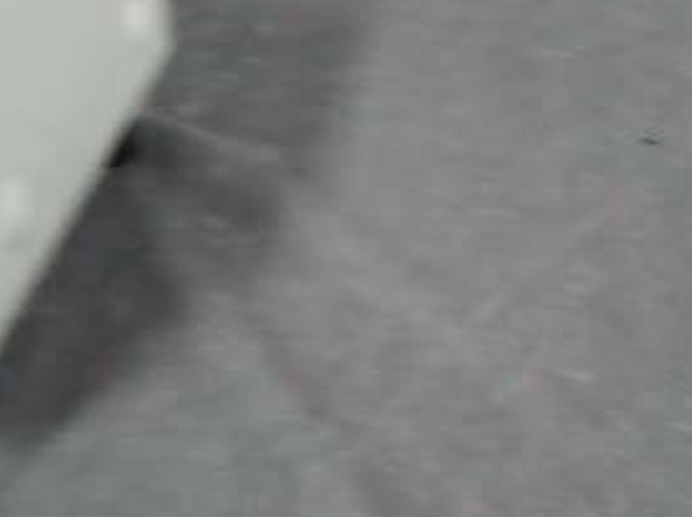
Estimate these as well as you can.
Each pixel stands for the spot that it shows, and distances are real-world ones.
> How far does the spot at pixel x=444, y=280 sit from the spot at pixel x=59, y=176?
I'd say 12.1 centimetres.
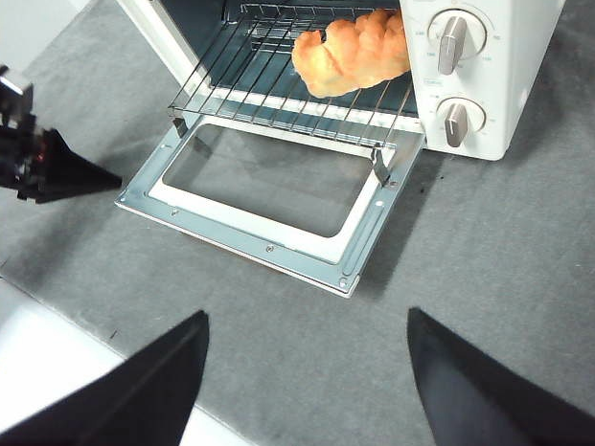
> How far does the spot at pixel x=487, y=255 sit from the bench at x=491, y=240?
I'd say 1.3 centimetres.
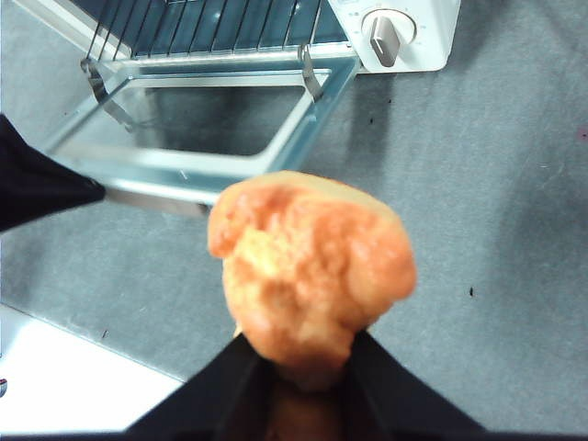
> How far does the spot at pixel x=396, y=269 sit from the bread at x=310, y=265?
I'd say 1.8 centimetres.
